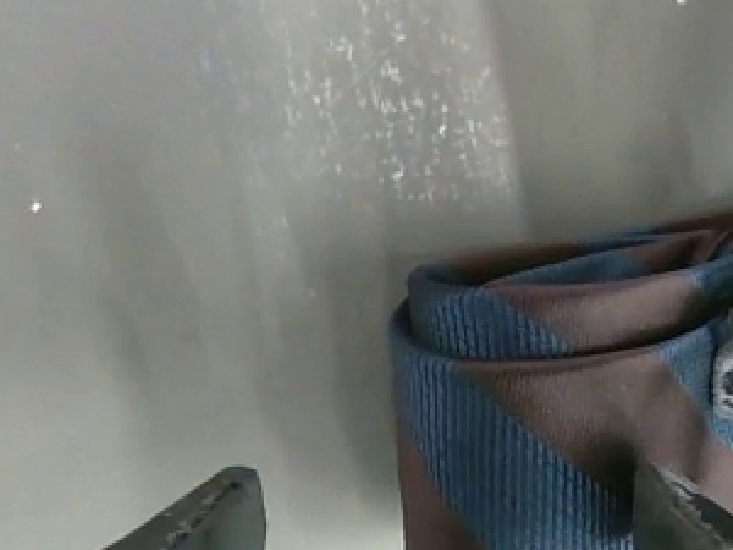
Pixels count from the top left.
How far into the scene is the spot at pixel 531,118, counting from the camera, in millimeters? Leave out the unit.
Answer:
174
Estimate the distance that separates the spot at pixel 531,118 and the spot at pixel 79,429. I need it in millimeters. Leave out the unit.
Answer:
95
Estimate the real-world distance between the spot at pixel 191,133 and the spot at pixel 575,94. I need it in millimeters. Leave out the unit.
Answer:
69
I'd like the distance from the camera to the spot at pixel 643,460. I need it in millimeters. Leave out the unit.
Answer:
144
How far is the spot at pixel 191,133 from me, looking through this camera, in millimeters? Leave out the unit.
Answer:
156
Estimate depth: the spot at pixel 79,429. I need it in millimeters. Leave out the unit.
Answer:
160
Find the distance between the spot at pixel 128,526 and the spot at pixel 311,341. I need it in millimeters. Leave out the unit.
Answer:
45
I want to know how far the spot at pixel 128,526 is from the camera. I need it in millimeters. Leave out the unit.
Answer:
166
